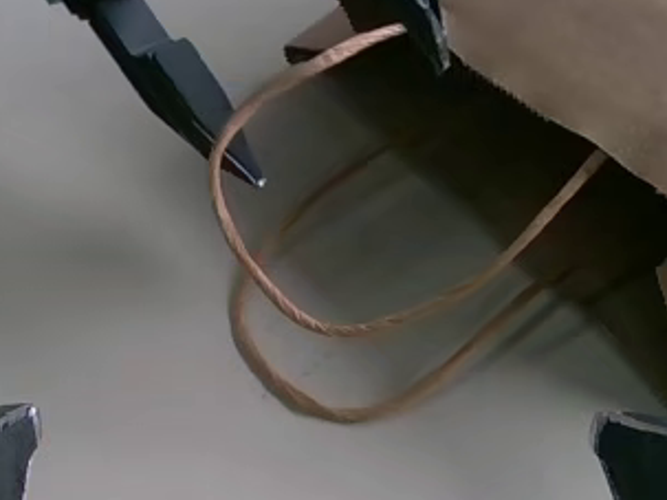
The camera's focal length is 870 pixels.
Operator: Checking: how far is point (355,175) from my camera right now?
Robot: 30.1 cm.
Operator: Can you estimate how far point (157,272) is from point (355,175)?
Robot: 7.7 cm.
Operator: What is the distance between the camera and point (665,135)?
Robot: 23.5 cm.
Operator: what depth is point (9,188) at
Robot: 28.1 cm.
